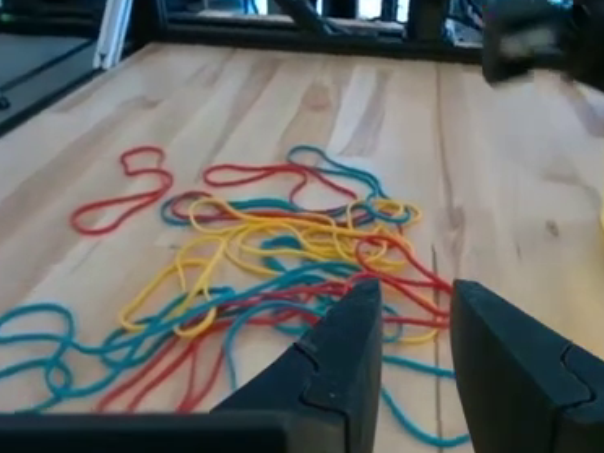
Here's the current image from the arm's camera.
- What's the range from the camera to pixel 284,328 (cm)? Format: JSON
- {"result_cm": 28.1}
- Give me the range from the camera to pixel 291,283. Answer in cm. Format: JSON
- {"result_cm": 30.7}
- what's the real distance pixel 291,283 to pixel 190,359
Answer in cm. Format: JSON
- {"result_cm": 6.9}
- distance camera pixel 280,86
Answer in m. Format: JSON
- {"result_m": 0.583}
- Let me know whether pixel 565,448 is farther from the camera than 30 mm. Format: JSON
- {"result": true}
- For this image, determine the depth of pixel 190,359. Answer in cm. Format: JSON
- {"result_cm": 27.0}
